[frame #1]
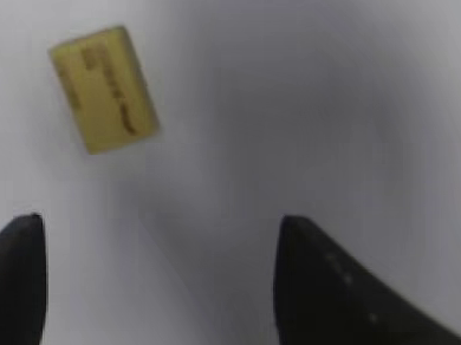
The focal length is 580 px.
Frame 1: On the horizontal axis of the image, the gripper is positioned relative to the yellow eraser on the right.
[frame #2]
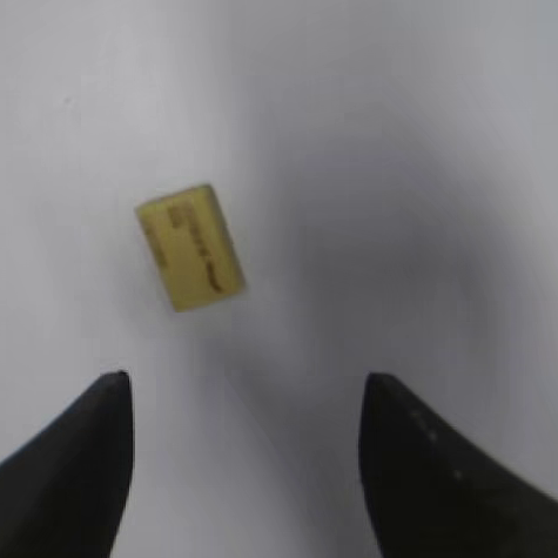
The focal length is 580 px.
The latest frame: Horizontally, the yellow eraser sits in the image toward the left.
